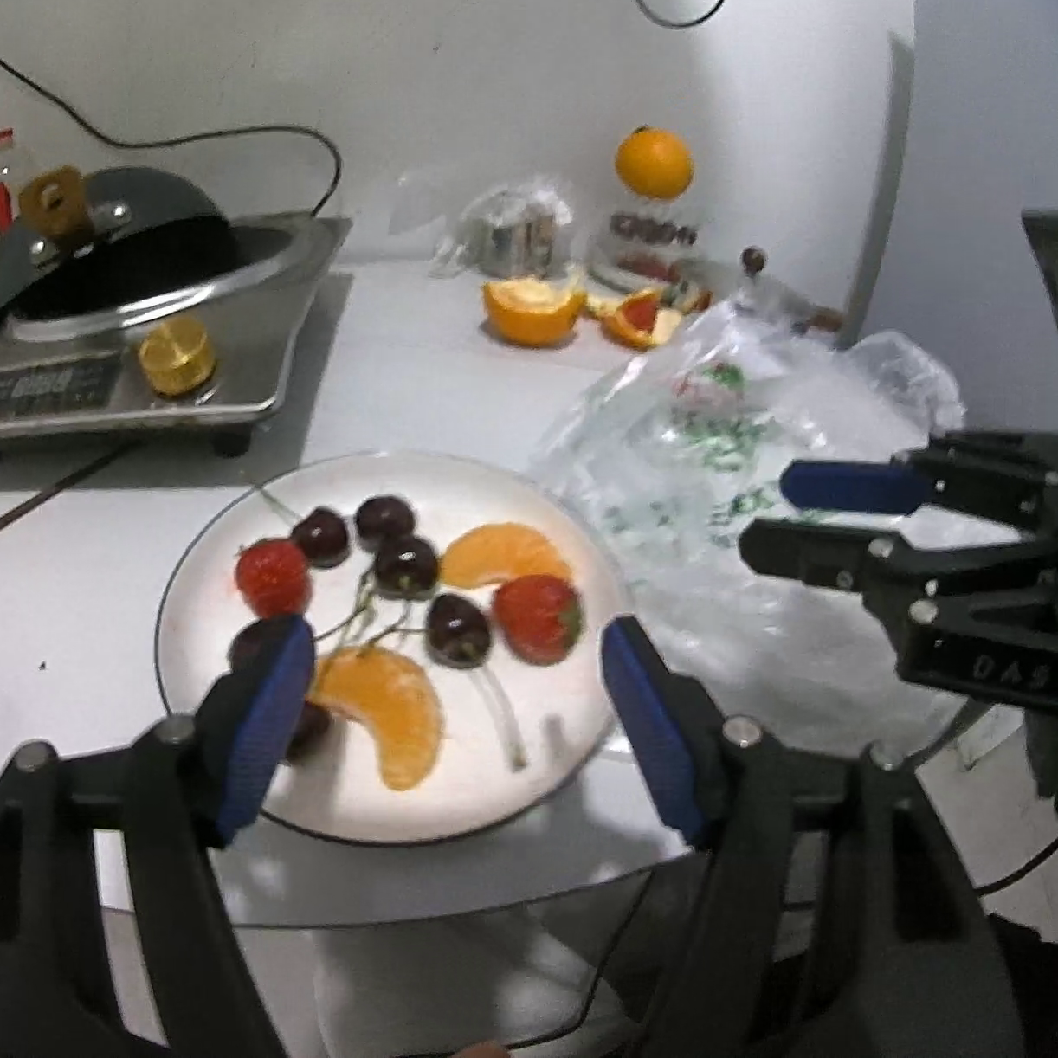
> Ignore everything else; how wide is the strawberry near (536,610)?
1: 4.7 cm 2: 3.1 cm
2
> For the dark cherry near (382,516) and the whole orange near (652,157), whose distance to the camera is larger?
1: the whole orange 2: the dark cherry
1
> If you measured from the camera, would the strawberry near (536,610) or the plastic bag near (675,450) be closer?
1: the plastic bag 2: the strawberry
2
